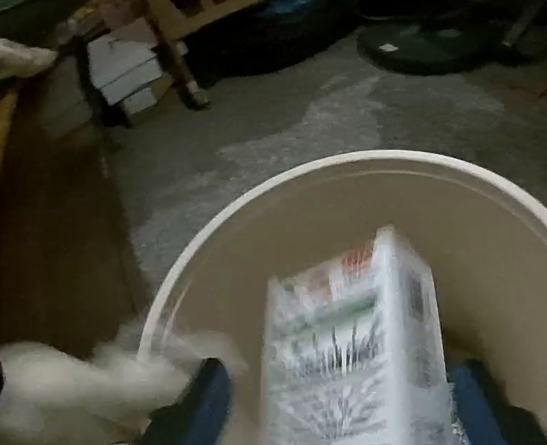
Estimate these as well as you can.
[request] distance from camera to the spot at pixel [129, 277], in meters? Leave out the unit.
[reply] 0.577
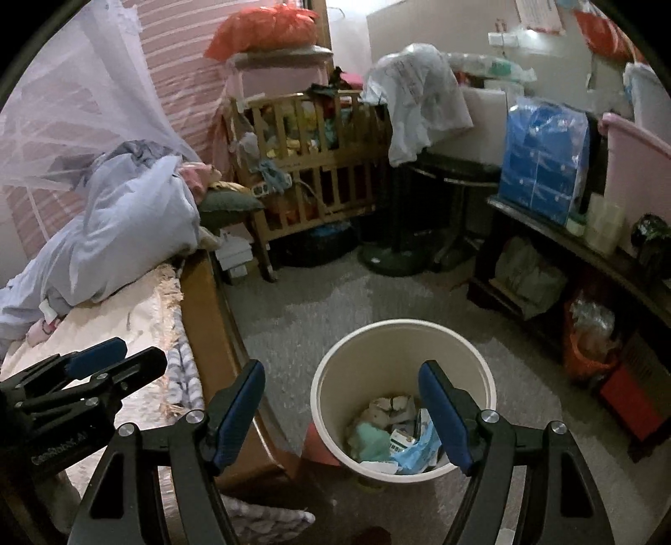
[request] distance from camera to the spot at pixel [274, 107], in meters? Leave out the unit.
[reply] 0.797
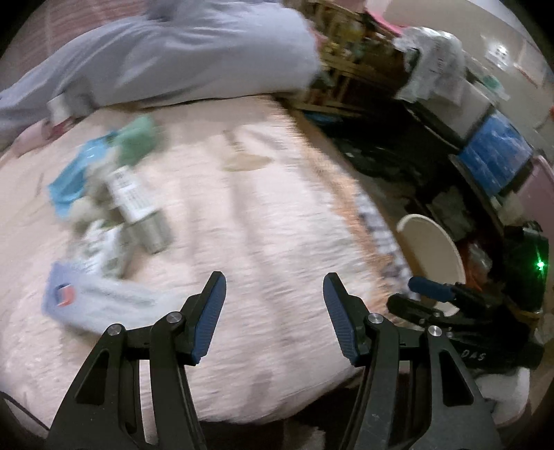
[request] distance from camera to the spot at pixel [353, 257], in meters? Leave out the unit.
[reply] 0.227
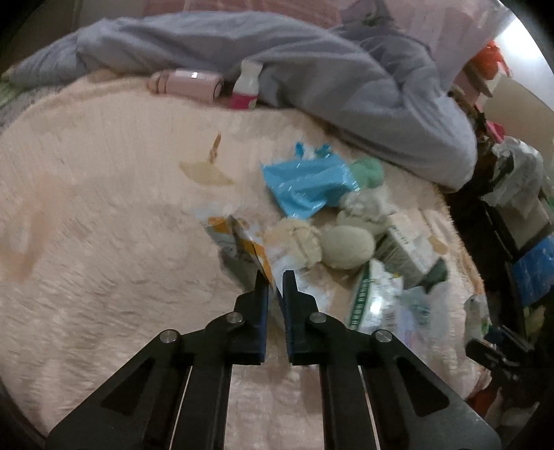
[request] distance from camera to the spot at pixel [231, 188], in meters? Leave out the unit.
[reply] 0.254
